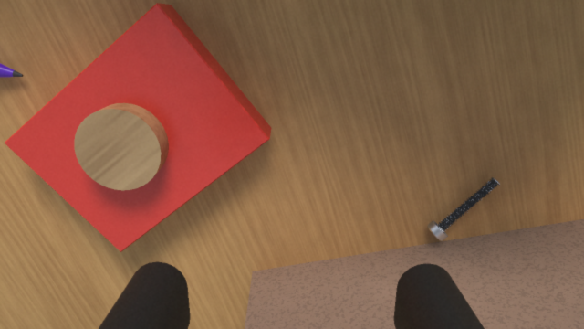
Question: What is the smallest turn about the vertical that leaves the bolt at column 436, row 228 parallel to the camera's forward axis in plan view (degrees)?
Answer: 45 deg.

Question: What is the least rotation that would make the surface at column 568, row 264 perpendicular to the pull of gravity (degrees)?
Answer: 90 deg.

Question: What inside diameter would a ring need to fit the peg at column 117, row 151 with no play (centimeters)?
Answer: 3.1cm.

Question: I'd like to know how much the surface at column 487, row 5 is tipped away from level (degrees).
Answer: 0 deg.

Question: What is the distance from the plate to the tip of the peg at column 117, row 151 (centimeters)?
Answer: 1.0cm.

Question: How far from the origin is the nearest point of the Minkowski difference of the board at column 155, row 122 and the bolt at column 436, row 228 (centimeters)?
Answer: 8.5cm.

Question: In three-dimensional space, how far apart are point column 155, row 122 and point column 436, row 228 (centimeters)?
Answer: 12.8cm.

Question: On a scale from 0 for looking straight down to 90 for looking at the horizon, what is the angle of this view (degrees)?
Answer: 20 deg.

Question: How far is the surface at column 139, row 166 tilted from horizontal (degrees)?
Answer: 0 deg.

